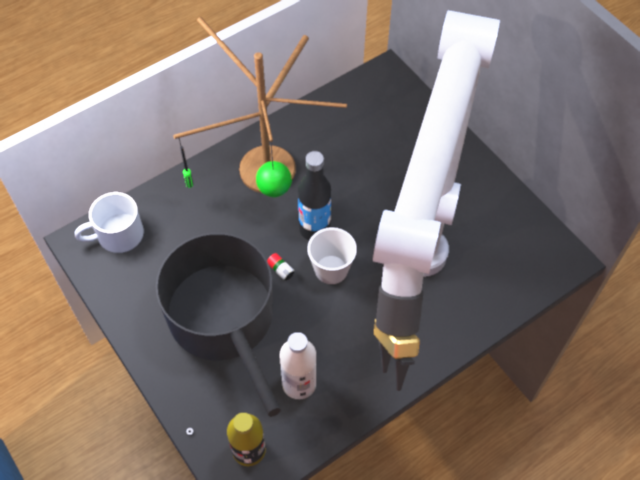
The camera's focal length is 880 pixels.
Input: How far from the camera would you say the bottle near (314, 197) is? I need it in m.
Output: 1.57 meters
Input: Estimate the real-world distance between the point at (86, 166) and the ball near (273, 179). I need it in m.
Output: 0.45 meters
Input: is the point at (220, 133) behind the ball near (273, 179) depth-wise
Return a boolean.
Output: true
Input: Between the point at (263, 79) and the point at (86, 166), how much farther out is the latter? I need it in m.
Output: 0.27 meters
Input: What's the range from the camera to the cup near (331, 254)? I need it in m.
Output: 1.68 meters
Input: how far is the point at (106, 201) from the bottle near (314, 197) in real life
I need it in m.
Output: 0.41 meters
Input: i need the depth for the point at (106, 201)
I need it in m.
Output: 1.68 meters
